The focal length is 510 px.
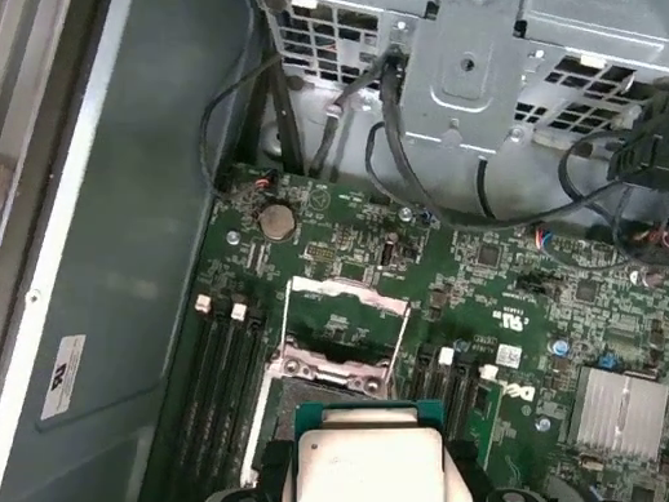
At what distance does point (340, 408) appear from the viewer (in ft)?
0.503

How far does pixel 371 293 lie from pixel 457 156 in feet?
0.327

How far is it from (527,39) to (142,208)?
182 mm

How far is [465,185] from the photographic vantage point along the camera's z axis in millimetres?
309

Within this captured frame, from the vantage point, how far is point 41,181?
15.2cm

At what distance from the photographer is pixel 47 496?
19.6cm

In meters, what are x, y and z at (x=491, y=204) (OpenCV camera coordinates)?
(0.094, -0.028, 0.308)

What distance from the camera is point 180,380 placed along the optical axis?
0.294 metres

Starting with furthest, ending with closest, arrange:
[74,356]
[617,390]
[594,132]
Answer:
1. [594,132]
2. [617,390]
3. [74,356]

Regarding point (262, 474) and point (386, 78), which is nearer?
point (262, 474)

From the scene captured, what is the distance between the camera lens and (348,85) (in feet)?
1.024

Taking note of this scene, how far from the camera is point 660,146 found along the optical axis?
220mm

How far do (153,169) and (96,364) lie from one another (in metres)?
0.085

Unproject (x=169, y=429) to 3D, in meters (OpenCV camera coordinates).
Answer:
(-0.094, 0.102, 0.291)

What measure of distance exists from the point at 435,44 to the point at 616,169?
10.6 centimetres

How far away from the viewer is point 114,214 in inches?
7.78

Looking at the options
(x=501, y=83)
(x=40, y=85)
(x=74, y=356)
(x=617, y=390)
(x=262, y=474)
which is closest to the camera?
(x=262, y=474)

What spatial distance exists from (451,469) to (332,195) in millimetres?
190

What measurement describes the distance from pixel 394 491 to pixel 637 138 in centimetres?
19.1

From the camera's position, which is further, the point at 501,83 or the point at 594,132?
the point at 594,132

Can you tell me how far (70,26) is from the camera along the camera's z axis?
0.157m

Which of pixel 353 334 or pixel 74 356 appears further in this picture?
pixel 353 334

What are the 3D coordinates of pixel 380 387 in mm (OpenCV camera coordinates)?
(25, 75, 281)
